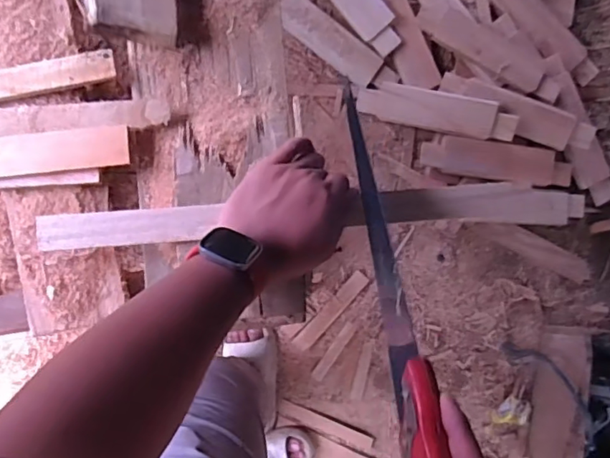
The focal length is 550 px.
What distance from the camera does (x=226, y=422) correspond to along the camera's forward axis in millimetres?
646

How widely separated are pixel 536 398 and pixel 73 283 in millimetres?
1044

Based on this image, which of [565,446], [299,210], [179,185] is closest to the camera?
[299,210]

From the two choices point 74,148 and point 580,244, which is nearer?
point 74,148

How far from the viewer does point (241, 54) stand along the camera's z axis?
1.932ft

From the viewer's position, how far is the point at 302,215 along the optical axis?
0.489 meters

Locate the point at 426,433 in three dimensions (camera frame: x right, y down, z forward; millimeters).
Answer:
(80, 134, 336)

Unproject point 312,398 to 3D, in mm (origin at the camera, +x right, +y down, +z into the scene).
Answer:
(21, 400, 1236)

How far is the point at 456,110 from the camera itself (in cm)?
124.7

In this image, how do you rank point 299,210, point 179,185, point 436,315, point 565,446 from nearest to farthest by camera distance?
1. point 299,210
2. point 179,185
3. point 565,446
4. point 436,315

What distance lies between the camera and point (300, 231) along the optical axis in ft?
1.594

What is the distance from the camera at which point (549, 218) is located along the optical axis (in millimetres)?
1267

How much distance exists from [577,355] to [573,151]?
459 mm

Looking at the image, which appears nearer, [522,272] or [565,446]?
[565,446]

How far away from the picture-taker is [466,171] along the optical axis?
1249mm

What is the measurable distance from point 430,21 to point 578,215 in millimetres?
553

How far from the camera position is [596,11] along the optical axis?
4.487 ft

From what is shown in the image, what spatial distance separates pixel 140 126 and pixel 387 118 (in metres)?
0.831

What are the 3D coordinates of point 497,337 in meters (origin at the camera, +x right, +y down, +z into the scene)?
(0.451, 0.256, 1.232)

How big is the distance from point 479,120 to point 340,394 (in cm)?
68.6

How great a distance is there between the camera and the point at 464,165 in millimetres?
1249

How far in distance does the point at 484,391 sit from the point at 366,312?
0.351 m

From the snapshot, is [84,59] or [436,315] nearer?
[84,59]
